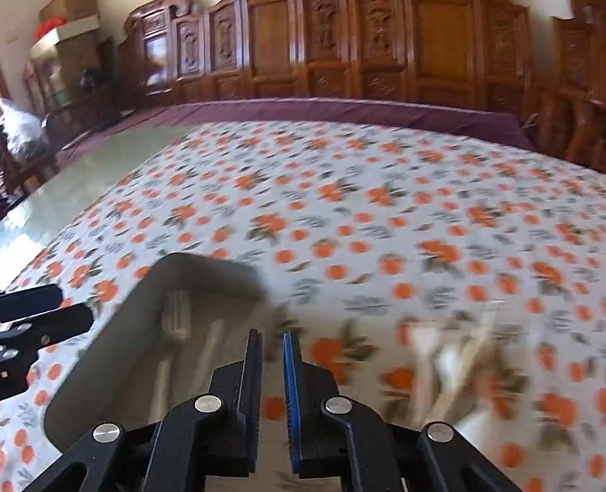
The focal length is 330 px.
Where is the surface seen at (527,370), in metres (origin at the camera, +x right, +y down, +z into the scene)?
(0.197, 0.103, 0.217)

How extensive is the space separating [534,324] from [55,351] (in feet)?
1.646

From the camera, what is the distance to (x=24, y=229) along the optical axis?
1.658 ft

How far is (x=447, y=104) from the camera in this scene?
106.5 cm

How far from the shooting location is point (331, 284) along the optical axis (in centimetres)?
31.9

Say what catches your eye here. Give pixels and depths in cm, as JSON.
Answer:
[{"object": "tray", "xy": [210, 268], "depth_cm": 29.4}]

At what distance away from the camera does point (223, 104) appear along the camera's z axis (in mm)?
1324

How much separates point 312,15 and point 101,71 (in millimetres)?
1255

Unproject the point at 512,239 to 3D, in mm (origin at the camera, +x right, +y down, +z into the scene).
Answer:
(258, -11, 342)

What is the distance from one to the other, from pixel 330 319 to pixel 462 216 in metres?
0.228

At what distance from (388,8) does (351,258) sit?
1.155m

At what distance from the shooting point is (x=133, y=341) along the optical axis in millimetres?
263

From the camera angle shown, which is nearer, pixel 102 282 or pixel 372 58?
pixel 102 282

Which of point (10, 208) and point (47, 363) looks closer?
point (47, 363)

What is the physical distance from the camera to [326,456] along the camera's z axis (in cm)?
6.4

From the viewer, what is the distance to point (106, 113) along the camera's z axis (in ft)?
5.107

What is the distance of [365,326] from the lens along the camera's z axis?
0.909 feet

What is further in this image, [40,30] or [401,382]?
[40,30]
